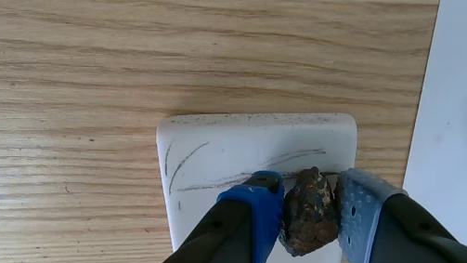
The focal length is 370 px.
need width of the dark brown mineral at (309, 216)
A gripper closing on the dark brown mineral at (309, 216) needs an opening of about 2.0 centimetres.
